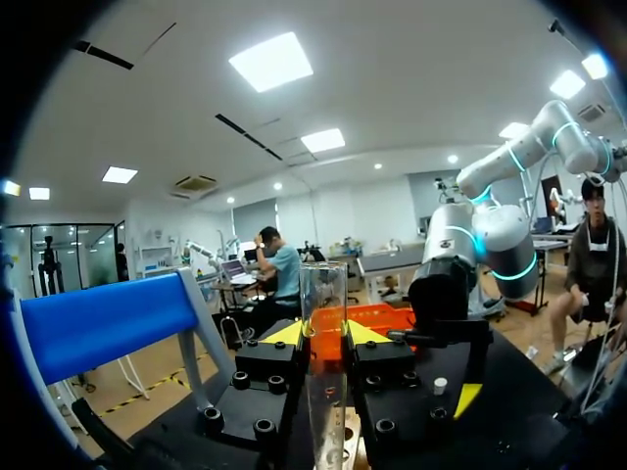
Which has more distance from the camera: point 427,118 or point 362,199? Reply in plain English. Comparing how far point 362,199 and point 427,118 are from the camera, the farther is point 362,199.
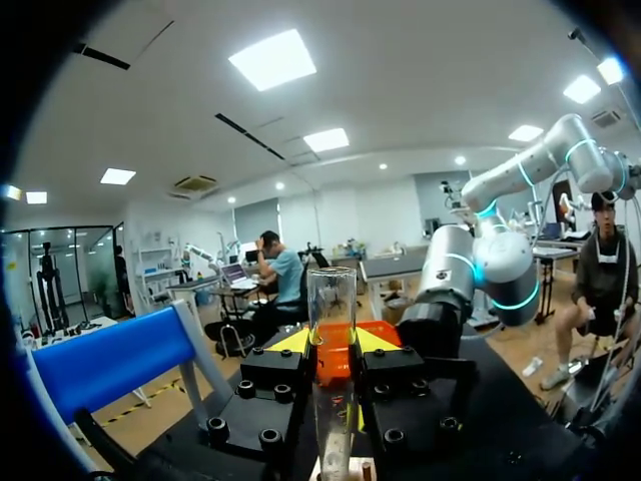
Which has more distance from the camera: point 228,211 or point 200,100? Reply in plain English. Comparing how far point 200,100 and point 228,211 are from the camera, the farther is point 228,211.
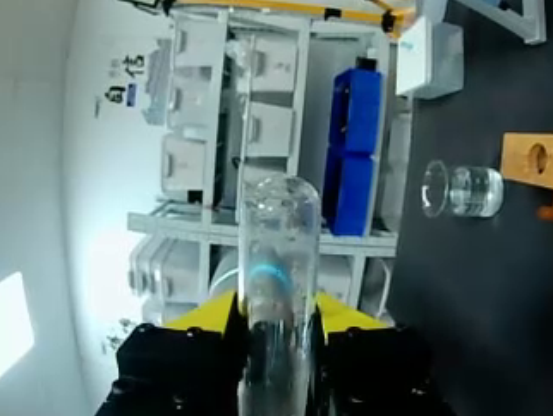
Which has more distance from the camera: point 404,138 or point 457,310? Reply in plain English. Comparing how far point 457,310 and point 404,138 are from the camera, the farther is point 404,138.
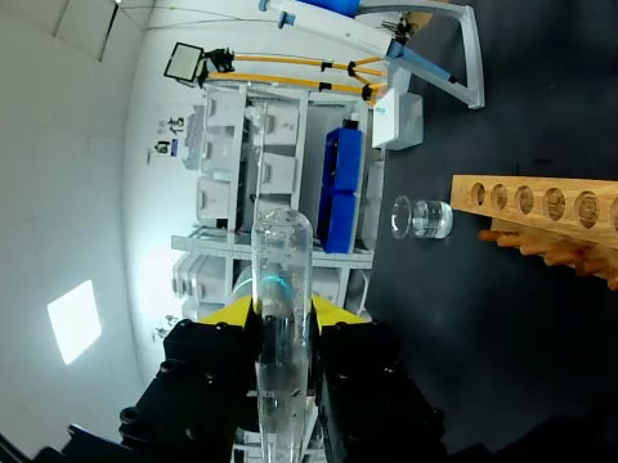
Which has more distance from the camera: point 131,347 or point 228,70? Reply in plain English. Comparing how far point 228,70 and point 131,347 are from the camera, the farther is point 131,347.
